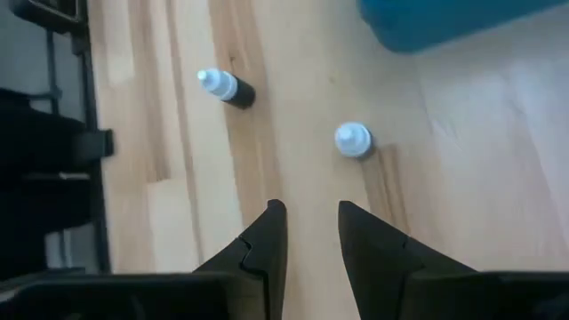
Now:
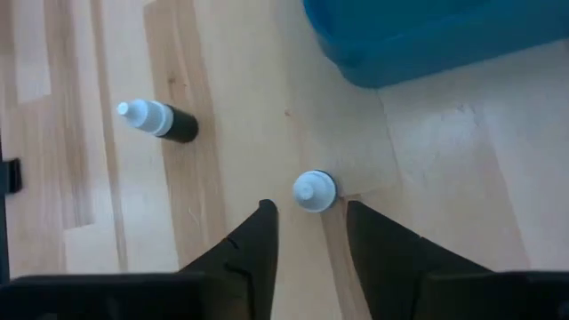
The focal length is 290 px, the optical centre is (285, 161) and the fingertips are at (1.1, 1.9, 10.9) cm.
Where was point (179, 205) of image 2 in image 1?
[240, 161]
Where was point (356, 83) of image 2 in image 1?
[392, 49]
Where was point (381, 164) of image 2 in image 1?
[414, 121]
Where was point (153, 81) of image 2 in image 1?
[217, 61]
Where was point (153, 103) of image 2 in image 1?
[223, 73]
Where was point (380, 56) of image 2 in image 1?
[410, 19]
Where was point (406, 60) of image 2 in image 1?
[435, 23]
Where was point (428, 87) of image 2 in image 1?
[458, 51]
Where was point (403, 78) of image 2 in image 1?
[434, 44]
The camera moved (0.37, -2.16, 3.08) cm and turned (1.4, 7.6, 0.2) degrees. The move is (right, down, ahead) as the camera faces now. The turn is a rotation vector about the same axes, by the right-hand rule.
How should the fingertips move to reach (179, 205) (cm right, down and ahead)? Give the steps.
In image 1: (240, 161)
Lens distortion: small
Corrected for the turn = (240, 161) rotated by (-1.4, -7.6, -0.2) degrees = (200, 168)
Shift in y = 168 − 205 = -37 px
Pixels from centre = 168 − 161 = 7 px
Depth = (focal length × move down − pixels from centre × move ahead) ÷ shift = (290 × (-2.16) − 7 × 3.08) ÷ (-37) = (-626.4 − 21.56) ÷ (-37) = -647.96 ÷ (-37) = 17.5 cm
Right of the camera = (x − centre x) × depth ÷ focal length = (179 − 285) × 17.5 ÷ 290 = -6.4 cm
Down from the camera = (y − centre y) × depth ÷ focal length = (205 − 161) × 17.5 ÷ 290 = 2.7 cm
From the fingertips = (right, down, depth) − fingertips = (-6.4, 2.7, 17.5) − (1.1, 1.9, 10.9) = (-7.5, 0.8, 6.6) cm
Between the fingers? no
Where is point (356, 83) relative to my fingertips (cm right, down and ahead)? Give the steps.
In image 1: (392, 49)
Lens distortion: small
Corrected for the turn = (392, 49) rotated by (-1.4, -7.6, -0.2) degrees = (349, 61)
Shift in y = 61 − 83 = -22 px
Pixels from centre = 61 − 161 = -100 px
Depth = (focal length × move down − pixels from centre × move ahead) ÷ shift = (290 × (-2.16) − (-100) × 3.08) ÷ (-22) = (-626.4 − (-308)) ÷ (-22) = -318.4 ÷ (-22) = 14.5 cm
Right of the camera = (x − centre x) × depth ÷ focal length = (356 − 285) × 14.5 ÷ 290 = 3.5 cm
Down from the camera = (y − centre y) × depth ÷ focal length = (83 − 161) × 14.5 ÷ 290 = -3.9 cm
From the fingertips = (right, down, depth) − fingertips = (3.5, -3.9, 14.5) − (1.1, 1.9, 10.9) = (2.4, -5.8, 3.6) cm
Between the fingers? no
